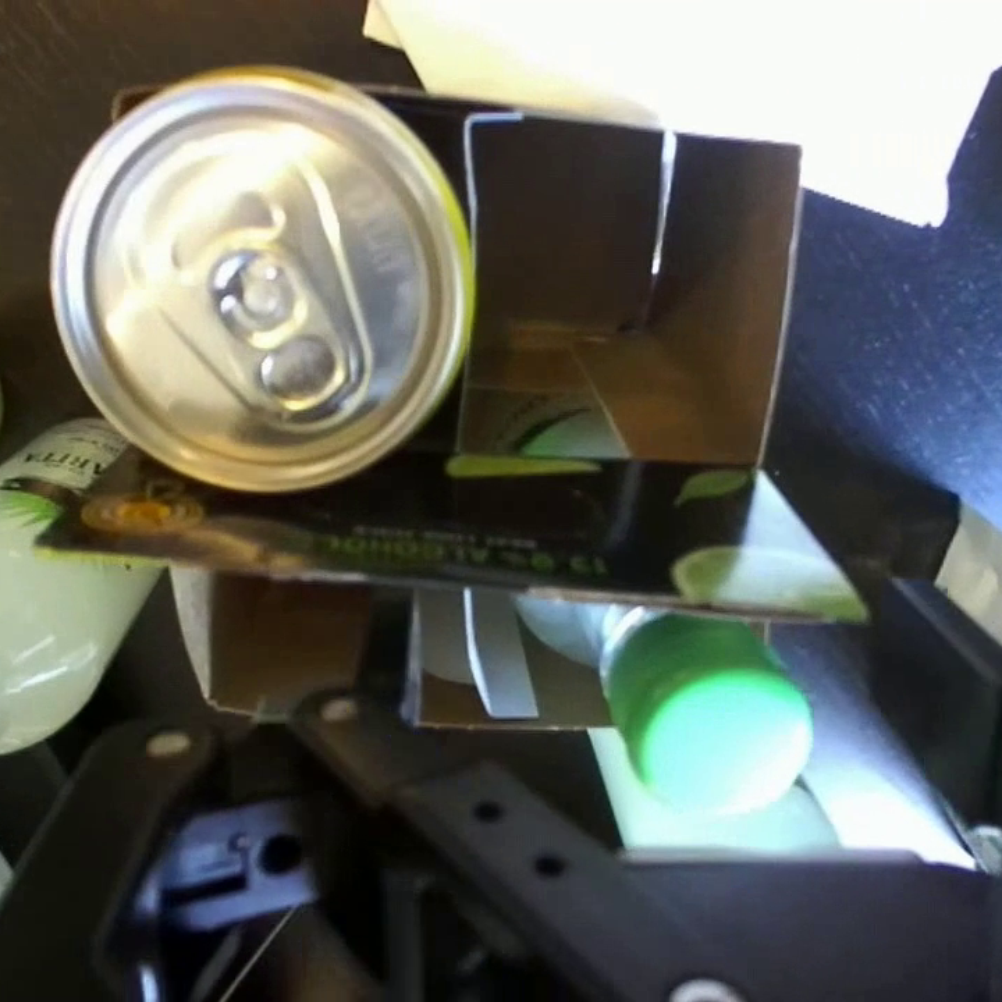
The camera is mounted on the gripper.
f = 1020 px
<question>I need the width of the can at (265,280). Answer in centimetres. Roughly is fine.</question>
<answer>6 cm</answer>
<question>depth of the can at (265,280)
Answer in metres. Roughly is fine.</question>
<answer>0.14 m</answer>
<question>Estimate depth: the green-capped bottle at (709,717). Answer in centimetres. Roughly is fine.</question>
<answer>14 cm</answer>
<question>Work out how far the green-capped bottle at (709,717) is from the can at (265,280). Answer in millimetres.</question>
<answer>85 mm</answer>
